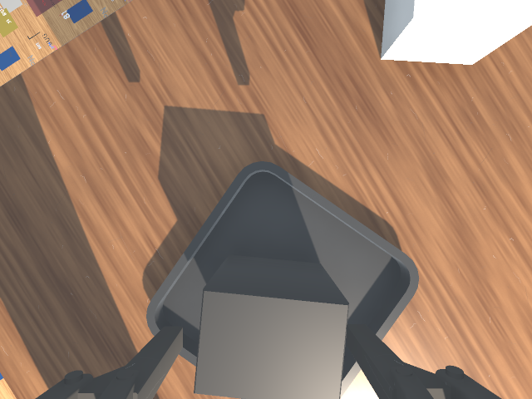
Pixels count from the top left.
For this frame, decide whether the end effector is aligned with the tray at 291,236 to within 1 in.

no

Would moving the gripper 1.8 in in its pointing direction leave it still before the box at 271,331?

no

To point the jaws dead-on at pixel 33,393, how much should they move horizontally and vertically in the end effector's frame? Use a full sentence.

To aim the arm at pixel 33,393, jog it 8.0 in left and 4.2 in down.

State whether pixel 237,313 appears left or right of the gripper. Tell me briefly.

To center on pixel 237,313, the arm must translate left.

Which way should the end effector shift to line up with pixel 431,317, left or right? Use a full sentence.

For alignment with pixel 431,317, the direction of travel is right.

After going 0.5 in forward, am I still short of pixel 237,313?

yes

